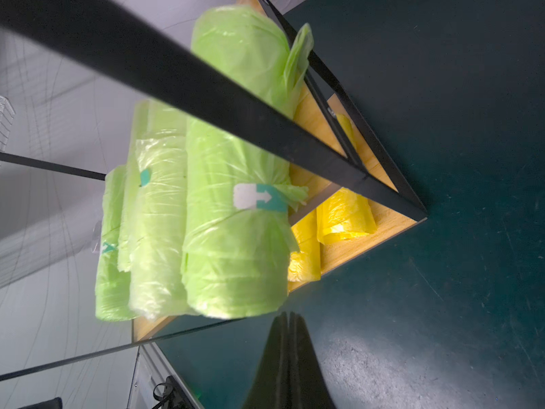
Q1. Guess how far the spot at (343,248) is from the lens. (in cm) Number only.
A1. 27.8

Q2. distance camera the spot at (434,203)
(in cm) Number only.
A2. 22.5

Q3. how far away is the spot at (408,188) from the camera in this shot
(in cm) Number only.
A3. 23.8

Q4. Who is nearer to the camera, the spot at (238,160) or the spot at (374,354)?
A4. spot at (238,160)

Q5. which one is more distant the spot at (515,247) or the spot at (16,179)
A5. spot at (16,179)

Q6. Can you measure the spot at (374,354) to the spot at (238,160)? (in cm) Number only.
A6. 25.4

